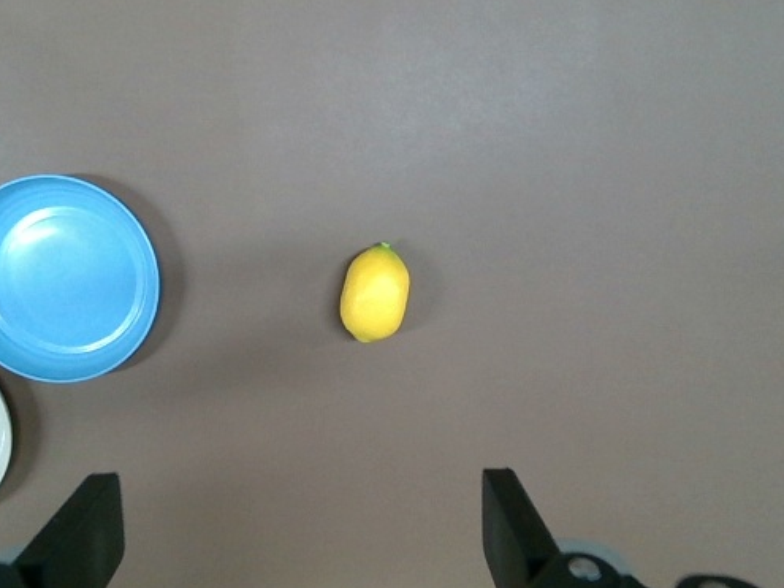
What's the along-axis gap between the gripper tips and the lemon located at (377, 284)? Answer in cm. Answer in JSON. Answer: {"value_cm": 36.5}
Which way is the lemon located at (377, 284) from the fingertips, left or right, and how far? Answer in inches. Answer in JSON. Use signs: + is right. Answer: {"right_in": 1.7}
